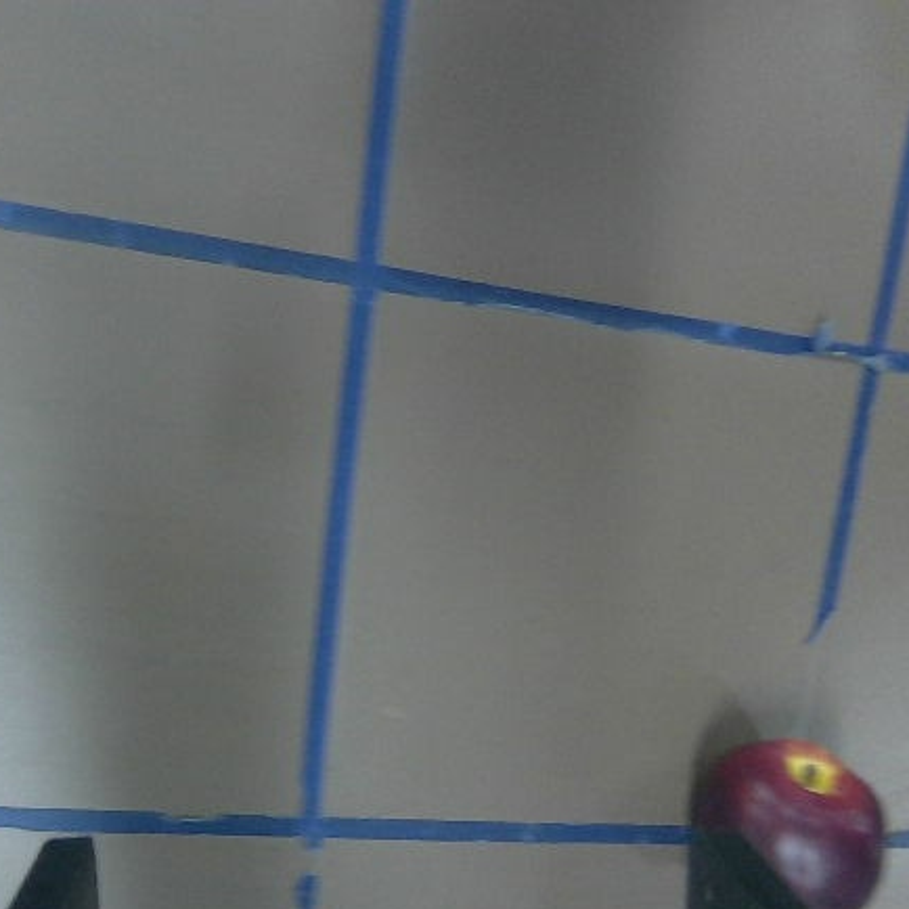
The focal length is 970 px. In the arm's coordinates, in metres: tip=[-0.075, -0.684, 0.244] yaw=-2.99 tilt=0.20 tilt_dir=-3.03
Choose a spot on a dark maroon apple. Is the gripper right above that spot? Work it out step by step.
Dark maroon apple: at (801, 807)
Spot straight below the gripper: (225, 576)
Offset right in the picture ≈ 0.246 m
Offset up in the picture ≈ -0.110 m
Picture right, in the arm's axes = (cos(yaw), sin(yaw)) = (cos(-2.99), sin(-2.99)) = (-0.989, -0.151)
Picture up, in the arm's axes = (-sin(yaw), cos(yaw)) = (0.151, -0.989)
Move = offset right · picture right + offset up · picture up = 0.246 · (-0.989, -0.151) + (-0.110) · (0.151, -0.989) = (-0.260, 0.072) m
Goal = tip + move = (-0.075, -0.684) + (-0.260, 0.072) = (-0.335, -0.612) m
Distance to move = √((-0.260)² + 0.072²) = 0.270 m
Lined up (within 0.02 m)? 0.270 ≥ 0.02, so no
